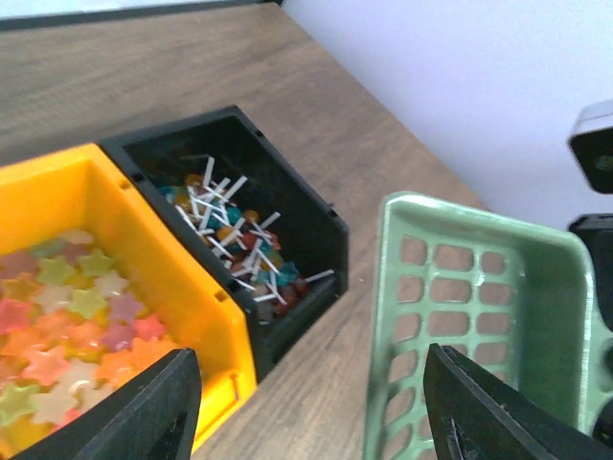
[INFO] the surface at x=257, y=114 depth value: 17.6 inches
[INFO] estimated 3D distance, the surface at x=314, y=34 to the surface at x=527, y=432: 29.1 inches
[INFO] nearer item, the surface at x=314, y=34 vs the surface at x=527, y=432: the surface at x=527, y=432
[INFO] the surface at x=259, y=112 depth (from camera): 17.8 inches
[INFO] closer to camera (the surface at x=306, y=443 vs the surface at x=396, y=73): the surface at x=306, y=443
